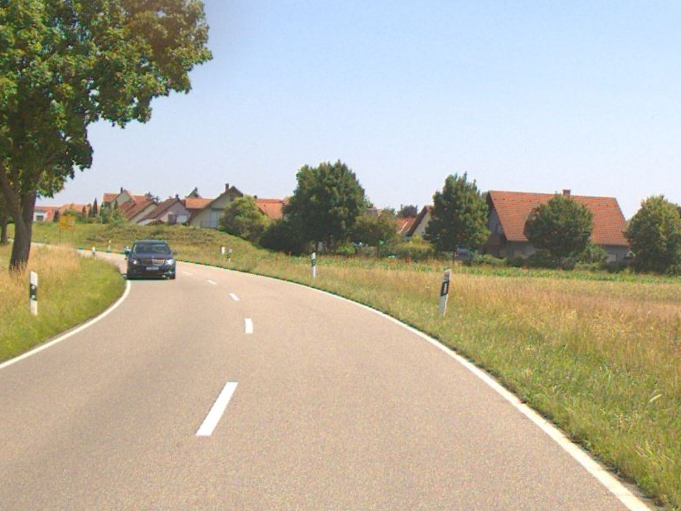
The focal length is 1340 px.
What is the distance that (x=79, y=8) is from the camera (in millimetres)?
37106

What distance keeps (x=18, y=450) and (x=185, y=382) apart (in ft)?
15.5

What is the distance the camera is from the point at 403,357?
58.4 feet

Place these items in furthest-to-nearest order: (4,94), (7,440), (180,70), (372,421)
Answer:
(180,70) → (4,94) → (372,421) → (7,440)

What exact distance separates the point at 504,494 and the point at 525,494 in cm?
13

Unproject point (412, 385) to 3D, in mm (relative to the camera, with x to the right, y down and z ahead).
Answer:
(784, 1333, 14422)

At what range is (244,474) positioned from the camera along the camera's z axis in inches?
353

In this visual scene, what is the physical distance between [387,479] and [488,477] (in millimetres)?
670

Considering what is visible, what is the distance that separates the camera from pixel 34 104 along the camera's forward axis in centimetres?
3757

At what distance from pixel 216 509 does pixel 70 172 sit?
32963mm

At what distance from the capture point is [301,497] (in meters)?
8.13

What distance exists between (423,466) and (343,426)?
203 centimetres

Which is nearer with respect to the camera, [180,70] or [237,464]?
[237,464]

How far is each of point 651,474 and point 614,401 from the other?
9.10 feet

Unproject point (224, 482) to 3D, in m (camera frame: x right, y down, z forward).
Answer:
(-0.74, 1.39, 8.63)

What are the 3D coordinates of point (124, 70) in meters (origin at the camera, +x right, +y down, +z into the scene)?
(-5.83, -4.78, 36.60)

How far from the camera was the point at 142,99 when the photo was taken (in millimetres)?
39978

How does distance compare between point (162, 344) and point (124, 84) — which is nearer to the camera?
point (162, 344)

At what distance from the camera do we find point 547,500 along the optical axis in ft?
26.5

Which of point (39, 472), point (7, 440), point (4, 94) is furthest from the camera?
point (4, 94)

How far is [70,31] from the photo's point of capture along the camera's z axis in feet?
122

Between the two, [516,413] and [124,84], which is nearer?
[516,413]

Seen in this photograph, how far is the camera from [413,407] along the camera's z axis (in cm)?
1257
